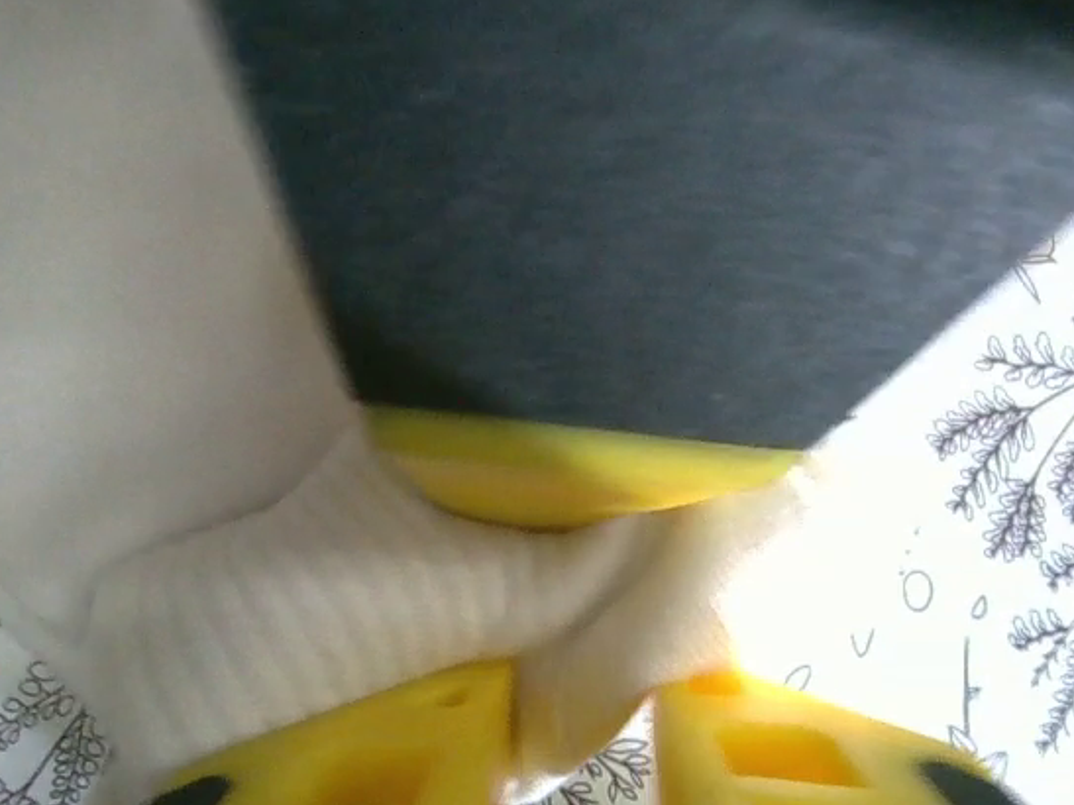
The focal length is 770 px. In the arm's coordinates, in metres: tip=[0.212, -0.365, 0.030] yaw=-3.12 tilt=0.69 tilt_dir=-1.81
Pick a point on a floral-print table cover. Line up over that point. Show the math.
Floral-print table cover: pixel (1004, 613)
Spot straight below the gripper: (573, 689)
Gap right in the image ≈ 0.077 m
Gap up in the image ≈ 0.006 m
Image right, in the arm's axes = (cos(yaw), sin(yaw)) = (cos(-3.12), sin(-3.12)) = (-1.000, -0.022)
Image up, in the arm's axes = (-sin(yaw), cos(yaw)) = (0.022, -1.000)
Move = gap right * image right + gap up * image up = 0.077 * (-1.000, -0.022) + 0.006 * (0.022, -1.000) = (-0.077, -0.008) m
Target = tip + move = (0.212, -0.365) + (-0.077, -0.008) = (0.135, -0.373) m
Length of the move = sqrt((-0.077)^2 + (-0.008)^2) = 0.077 m
Lined up before moving (within 0.02 m)? 0.077 >= 0.02, so no
